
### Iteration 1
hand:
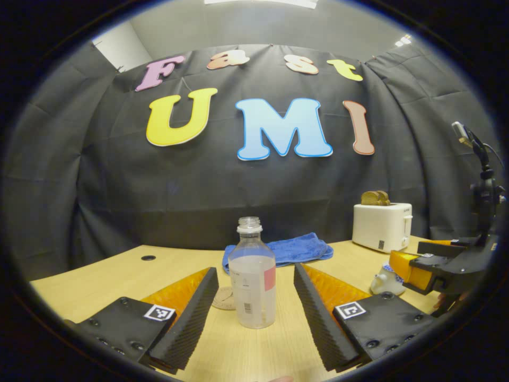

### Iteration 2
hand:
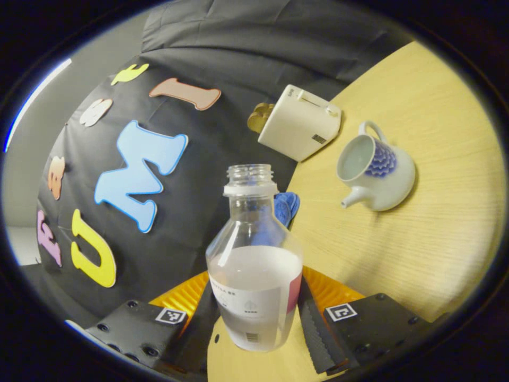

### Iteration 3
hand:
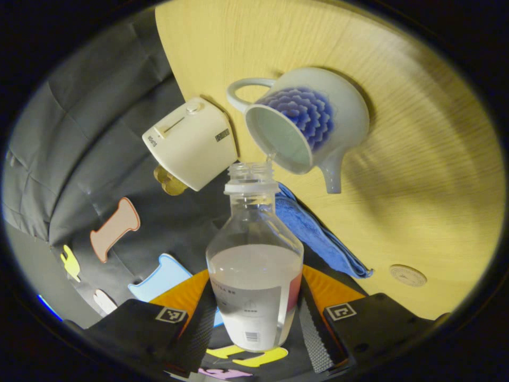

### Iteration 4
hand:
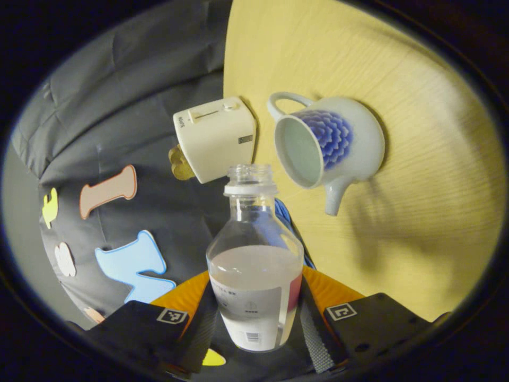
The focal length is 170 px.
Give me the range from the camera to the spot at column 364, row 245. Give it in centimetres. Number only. 16.0
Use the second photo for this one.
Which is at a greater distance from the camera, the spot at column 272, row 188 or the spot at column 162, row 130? spot at column 162, row 130
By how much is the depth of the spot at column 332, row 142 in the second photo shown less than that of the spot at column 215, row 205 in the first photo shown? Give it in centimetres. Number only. 19.2
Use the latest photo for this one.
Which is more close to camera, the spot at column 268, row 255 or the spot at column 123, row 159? spot at column 268, row 255
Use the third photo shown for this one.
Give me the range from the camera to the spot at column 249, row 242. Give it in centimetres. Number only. 8.8
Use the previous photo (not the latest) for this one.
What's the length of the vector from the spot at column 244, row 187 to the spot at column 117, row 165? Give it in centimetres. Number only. 69.5
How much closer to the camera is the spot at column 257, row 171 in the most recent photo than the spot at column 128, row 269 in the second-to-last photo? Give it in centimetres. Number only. 36.5
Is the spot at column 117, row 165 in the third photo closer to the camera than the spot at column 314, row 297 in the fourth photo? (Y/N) N.
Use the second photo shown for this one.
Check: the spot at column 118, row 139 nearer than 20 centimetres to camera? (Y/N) N.
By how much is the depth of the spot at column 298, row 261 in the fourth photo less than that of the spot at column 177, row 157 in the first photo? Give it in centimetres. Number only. 49.5
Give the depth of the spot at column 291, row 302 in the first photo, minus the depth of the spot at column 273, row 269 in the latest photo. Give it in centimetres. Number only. 17.7
